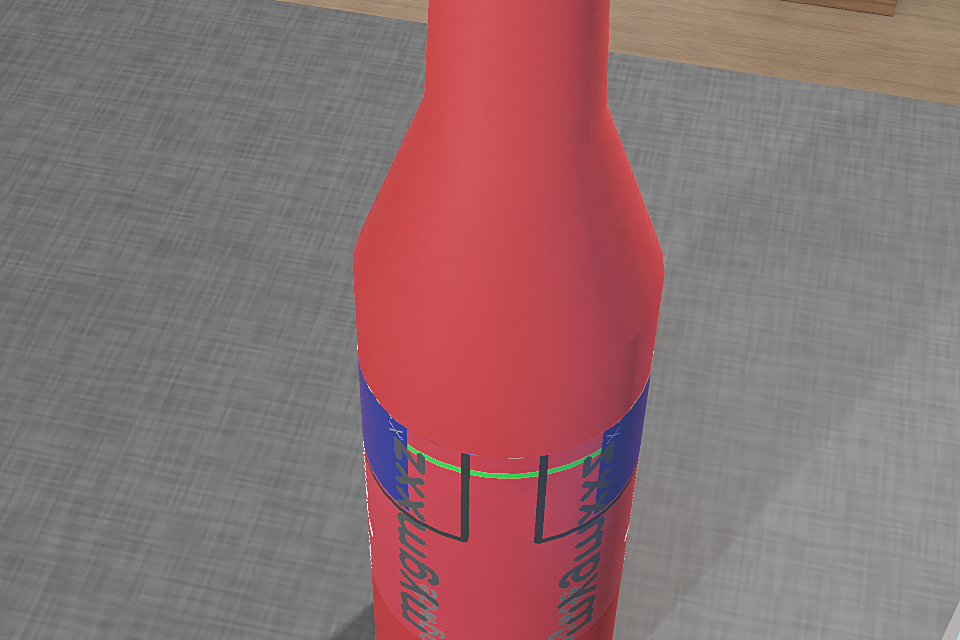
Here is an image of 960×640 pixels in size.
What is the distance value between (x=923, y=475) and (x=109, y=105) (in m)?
0.293

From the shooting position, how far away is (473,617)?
1.158ft

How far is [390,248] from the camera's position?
0.966 feet

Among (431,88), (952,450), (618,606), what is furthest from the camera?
(952,450)

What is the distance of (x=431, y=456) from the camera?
31.6 cm

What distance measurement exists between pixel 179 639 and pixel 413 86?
0.740 ft

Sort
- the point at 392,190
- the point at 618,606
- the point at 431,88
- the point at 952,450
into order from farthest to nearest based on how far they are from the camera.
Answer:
the point at 952,450 > the point at 618,606 > the point at 392,190 > the point at 431,88

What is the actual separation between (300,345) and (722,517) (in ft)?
0.438

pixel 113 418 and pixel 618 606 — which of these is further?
pixel 113 418

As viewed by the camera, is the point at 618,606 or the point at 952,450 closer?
the point at 618,606

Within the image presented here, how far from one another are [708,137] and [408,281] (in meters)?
0.275

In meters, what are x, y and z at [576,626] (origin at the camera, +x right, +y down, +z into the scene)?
(0.022, 0.069, 0.365)

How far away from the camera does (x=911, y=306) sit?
1.625 feet

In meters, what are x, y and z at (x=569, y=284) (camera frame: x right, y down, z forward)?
(0.016, -0.006, 0.286)

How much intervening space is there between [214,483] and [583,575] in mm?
136

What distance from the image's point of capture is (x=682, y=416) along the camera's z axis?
46.5 cm

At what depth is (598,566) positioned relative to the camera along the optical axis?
35.3 centimetres

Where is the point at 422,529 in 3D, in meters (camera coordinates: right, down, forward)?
(-0.012, 0.043, 0.336)

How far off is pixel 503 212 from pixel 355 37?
317 mm

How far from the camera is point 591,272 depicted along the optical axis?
28.7cm

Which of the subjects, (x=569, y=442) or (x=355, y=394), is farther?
(x=355, y=394)

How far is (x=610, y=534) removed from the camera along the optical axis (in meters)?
0.348

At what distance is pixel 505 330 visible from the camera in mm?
288
